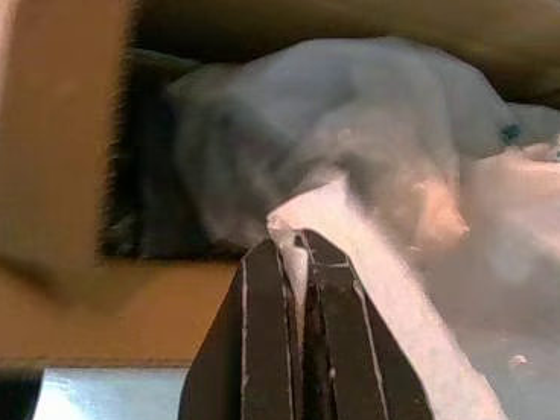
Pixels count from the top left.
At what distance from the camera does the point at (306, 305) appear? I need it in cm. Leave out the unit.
8.6
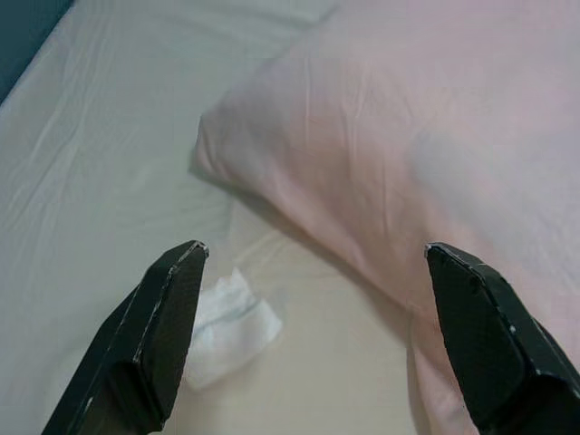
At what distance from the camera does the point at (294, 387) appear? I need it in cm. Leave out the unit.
33.4
